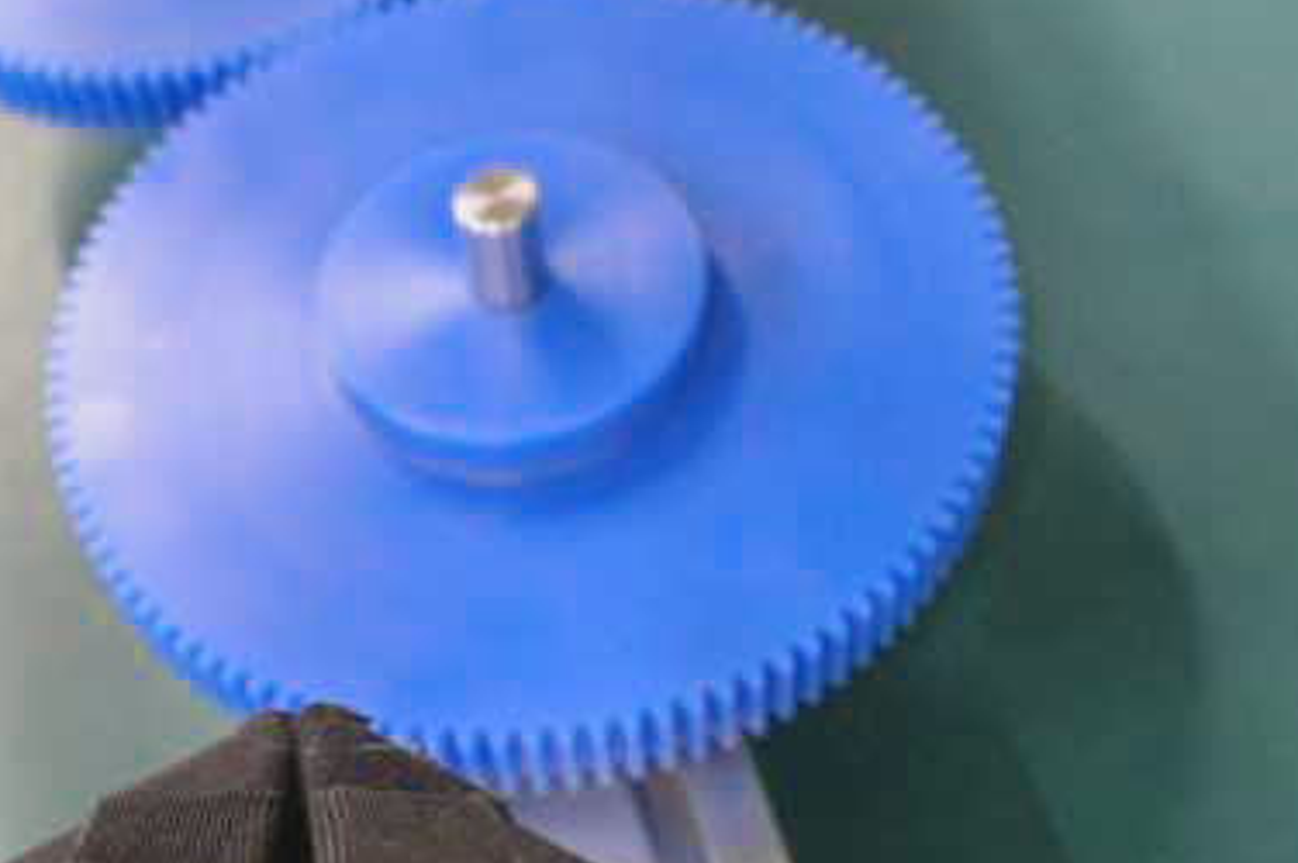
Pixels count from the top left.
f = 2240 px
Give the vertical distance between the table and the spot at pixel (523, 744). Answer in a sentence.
It's 4.9 centimetres up.
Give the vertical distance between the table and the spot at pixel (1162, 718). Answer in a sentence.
Its height is 0.0 centimetres.
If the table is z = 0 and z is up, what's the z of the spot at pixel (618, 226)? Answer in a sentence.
Its height is 6.4 centimetres.
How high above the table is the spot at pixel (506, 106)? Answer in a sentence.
It's 5.6 centimetres up.
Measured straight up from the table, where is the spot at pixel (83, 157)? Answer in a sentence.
Its height is 0.0 centimetres.
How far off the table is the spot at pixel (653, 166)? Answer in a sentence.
It's 5.6 centimetres up.
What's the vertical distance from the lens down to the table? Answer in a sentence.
It's 32.2 centimetres up.
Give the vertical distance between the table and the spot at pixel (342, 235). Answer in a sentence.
Its height is 6.2 centimetres.
